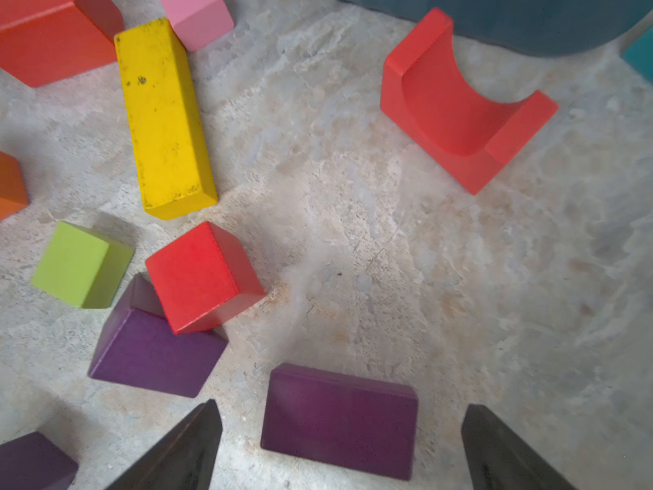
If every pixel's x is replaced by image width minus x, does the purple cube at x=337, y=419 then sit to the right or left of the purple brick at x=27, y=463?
Left
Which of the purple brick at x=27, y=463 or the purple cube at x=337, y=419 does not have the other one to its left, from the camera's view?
The purple brick
